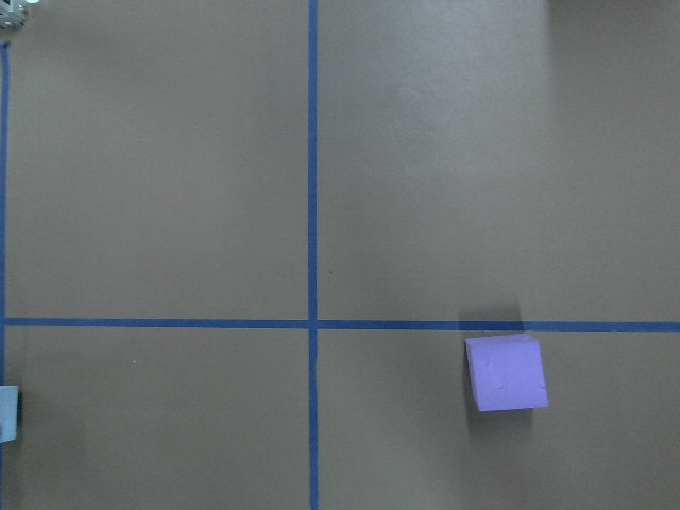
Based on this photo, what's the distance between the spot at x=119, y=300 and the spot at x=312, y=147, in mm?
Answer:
approximately 301mm
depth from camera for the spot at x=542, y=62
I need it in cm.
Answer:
approximately 53.0cm
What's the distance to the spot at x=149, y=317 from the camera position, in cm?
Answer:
approximately 59.3cm
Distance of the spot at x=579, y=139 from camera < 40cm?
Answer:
nope
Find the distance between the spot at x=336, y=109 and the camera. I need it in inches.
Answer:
approximately 22.2in
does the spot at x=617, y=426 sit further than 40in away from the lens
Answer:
nope
